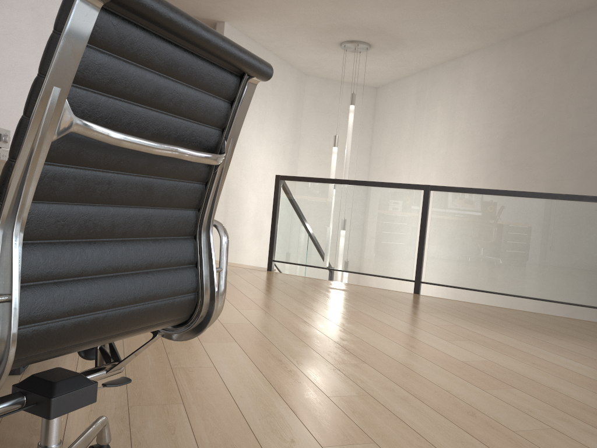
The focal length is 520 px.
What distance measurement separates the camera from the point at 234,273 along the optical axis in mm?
4995

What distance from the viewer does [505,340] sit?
3.17 meters

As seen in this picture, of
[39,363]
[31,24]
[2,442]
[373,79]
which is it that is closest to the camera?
[2,442]

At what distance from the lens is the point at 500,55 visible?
567 cm

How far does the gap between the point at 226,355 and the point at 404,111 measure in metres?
5.88

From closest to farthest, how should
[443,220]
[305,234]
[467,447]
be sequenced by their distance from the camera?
1. [467,447]
2. [443,220]
3. [305,234]

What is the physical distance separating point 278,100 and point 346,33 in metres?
1.60

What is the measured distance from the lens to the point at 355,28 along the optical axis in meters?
5.69

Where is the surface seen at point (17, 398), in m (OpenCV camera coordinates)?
(-0.50, 0.31, 0.91)

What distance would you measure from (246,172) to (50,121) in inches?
234

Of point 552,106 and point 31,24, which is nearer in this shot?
point 31,24

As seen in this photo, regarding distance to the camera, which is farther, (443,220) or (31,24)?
(443,220)

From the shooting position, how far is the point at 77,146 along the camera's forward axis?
0.75 metres

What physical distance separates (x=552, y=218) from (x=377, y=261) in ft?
5.08

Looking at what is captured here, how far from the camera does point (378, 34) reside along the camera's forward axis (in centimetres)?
581

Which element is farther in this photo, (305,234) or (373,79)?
(373,79)

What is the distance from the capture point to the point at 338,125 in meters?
8.14

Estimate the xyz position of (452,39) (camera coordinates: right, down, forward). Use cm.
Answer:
(171, -205, 575)

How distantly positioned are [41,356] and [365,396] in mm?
1453

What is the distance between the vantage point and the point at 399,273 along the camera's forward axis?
4.83 m

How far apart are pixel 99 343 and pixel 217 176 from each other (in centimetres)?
39

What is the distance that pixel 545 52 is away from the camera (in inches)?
200

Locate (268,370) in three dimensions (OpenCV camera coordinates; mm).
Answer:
(-128, 623, 2207)
